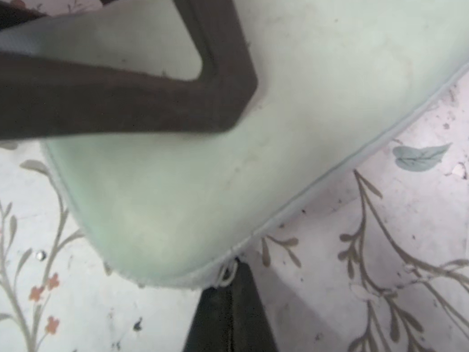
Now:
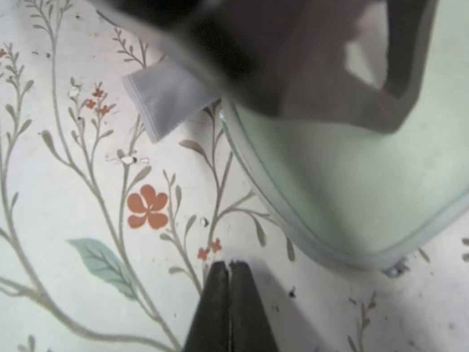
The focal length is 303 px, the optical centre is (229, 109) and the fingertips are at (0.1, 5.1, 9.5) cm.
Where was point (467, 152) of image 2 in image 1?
[303, 136]
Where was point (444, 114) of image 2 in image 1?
[286, 93]
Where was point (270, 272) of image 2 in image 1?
[114, 305]
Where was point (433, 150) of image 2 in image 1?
[262, 138]
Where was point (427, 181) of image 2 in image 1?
[242, 178]
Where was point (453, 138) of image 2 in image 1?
[289, 121]
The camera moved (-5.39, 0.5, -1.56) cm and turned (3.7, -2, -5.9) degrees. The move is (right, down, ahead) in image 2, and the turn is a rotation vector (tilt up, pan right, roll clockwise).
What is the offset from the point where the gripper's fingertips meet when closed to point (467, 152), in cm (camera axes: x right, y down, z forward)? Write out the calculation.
Match in image 1: (303, 136)
Lens distortion: small
Corrected for the turn = (303, 136) rotated by (-3.7, 2, 5.9) degrees = (311, 164)
Parallax in x = 311 - 467 = -156 px
Pixels from centre = 311 - 229 = 82 px
Depth = (focal length * move right - pixels from centre * move ahead) / parallax = (303 * (-5.39) - 82 * (-1.56)) / (-156) = (-1633.17 - (-127.92)) / (-156) = -1505.25 / (-156) = 9.6 cm
Right of the camera = (x - centre x) * depth / focal length = (467 - 229) * 9.6 / 303 = 7.5 cm
Down from the camera = (y - centre y) * depth / focal length = (152 - 109) * 9.6 / 303 = 1.4 cm
From the fingertips = (right, down, depth) - fingertips = (7.5, 1.4, 9.6) - (0.1, 5.1, 9.5) = (7.4, -3.7, 0.1) cm
Between the fingers? no
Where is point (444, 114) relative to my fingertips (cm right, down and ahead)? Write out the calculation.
Match in image 1: (286, 93)
Lens distortion: small
Corrected for the turn = (286, 93) rotated by (-3.7, 2, 5.9) degrees = (297, 119)
Parallax in x = 297 - 444 = -147 px
Pixels from centre = 297 - 229 = 68 px
Depth = (focal length * move right - pixels from centre * move ahead) / parallax = (303 * (-5.39) - 68 * (-1.56)) / (-147) = (-1633.17 - (-106.08)) / (-147) = -1527.09 / (-147) = 10.4 cm
Right of the camera = (x - centre x) * depth / focal length = (444 - 229) * 10.4 / 303 = 7.4 cm
Down from the camera = (y - centre y) * depth / focal length = (114 - 109) * 10.4 / 303 = 0.2 cm
From the fingertips = (right, down, depth) - fingertips = (7.4, 0.2, 10.4) - (0.1, 5.1, 9.5) = (7.3, -4.9, 0.9) cm
Between the fingers? no
